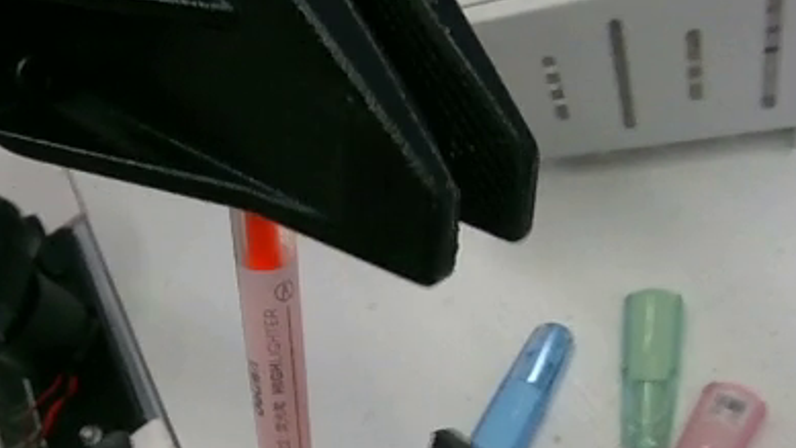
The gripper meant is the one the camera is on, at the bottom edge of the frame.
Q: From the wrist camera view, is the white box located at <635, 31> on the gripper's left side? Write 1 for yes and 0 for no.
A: 0
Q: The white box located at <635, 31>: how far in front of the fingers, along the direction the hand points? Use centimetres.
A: 25 centimetres more.
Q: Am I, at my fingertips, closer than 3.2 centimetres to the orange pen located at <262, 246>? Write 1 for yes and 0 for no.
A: 0
